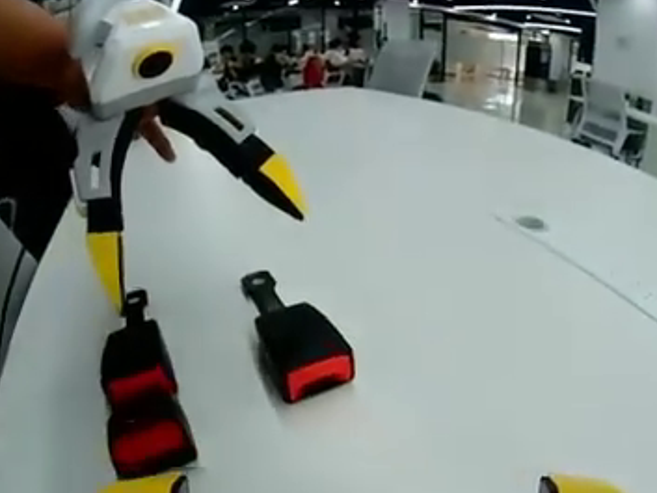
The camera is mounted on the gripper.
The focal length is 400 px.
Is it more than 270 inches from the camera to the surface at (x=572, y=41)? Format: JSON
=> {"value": false}
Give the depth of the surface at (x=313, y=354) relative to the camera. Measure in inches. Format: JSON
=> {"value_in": 9.1}
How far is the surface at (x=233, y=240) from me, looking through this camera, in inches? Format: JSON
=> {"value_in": 17.5}
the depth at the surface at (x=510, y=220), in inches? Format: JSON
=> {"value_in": 18.6}
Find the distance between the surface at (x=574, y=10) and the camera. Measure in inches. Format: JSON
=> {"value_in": 161.9}
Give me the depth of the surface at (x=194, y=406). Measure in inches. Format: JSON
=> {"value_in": 9.2}
